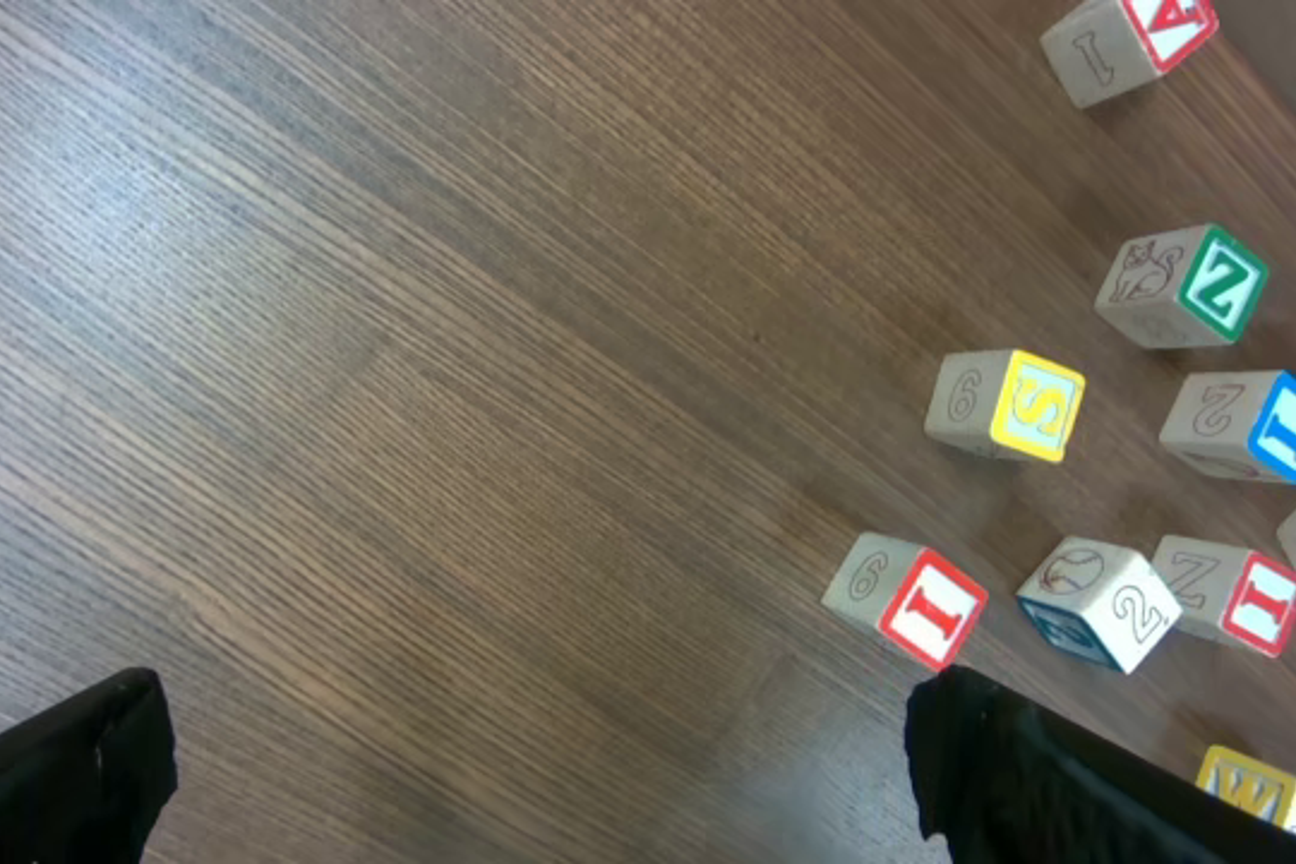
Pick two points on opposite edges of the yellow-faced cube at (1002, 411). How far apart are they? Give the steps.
Real span ≈ 3.4 cm
Opposite edges: (990, 455), (1020, 351)
Span in the image = √((1020 - 990)² + (455 - 351)²) = 108 px
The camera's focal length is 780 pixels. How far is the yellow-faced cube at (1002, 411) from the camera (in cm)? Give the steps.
Depth = focal length × real span / span in the image = 780 × 3.4 / 108 = 24.6 cm
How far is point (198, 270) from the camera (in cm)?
21.7
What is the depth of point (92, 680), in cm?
21.4
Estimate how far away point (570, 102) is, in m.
0.238
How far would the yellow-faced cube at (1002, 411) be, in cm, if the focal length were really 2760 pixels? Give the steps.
Depth = focal length × real span / span in the image = 2760 × 3.4 / 108 = 86.9 cm
